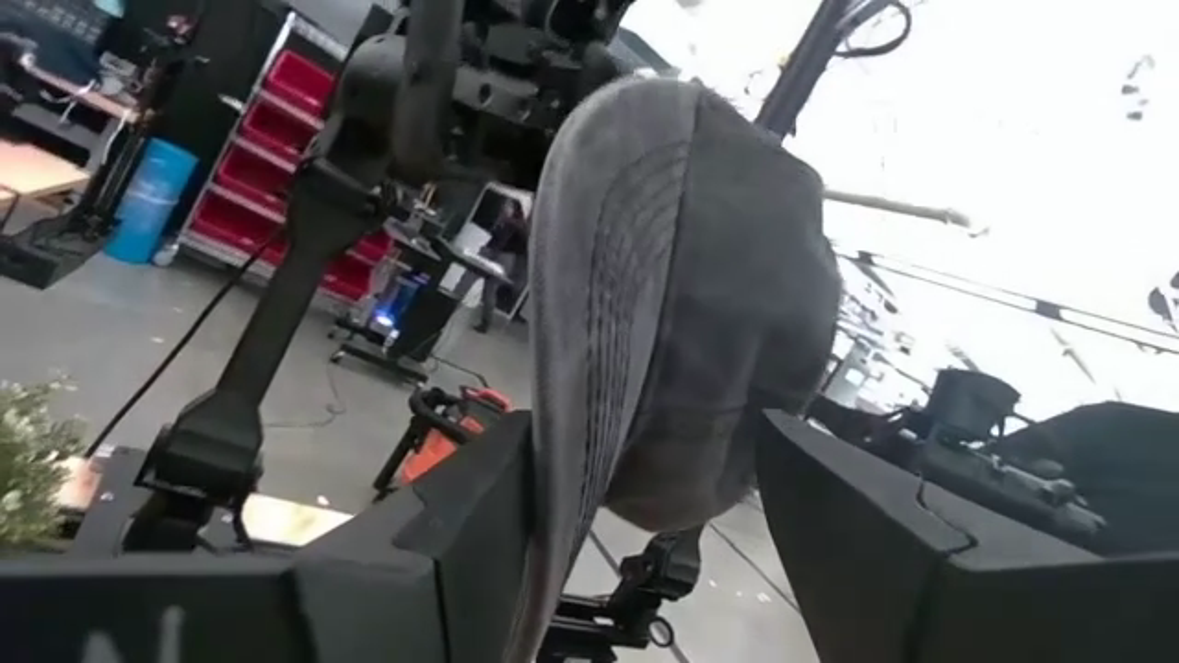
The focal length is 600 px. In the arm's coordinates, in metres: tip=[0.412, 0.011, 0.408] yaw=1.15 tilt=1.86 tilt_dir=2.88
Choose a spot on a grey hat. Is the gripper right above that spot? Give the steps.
Grey hat: pixel (682, 315)
Where the gripper would land: (645, 449)
Offset right in the image ≈ -0.005 m, ignoring height (the point only appears right of the landing spot because of the viewpoint)
Offset up in the image ≈ 0.004 m
Image right, in the arm's axes = (cos(yaw), sin(yaw)) = (cos(1.15), sin(1.15)) = (0.408, 0.913)
Image up, in the arm's axes = (-sin(yaw), cos(yaw)) = (-0.913, 0.408)
Move = offset right × image right + offset up × image up = -0.005 × (0.408, 0.913) + 0.004 × (-0.913, 0.408) = (-0.006, -0.003) m
New position = tip + move = (0.412, 0.011) + (-0.006, -0.003) = (0.406, 0.008) m
Length of the move = √((-0.006)² + (-0.003)²) = 0.007 m
Lined up (within 0.02 m)? 0.007 < 0.02, so yes
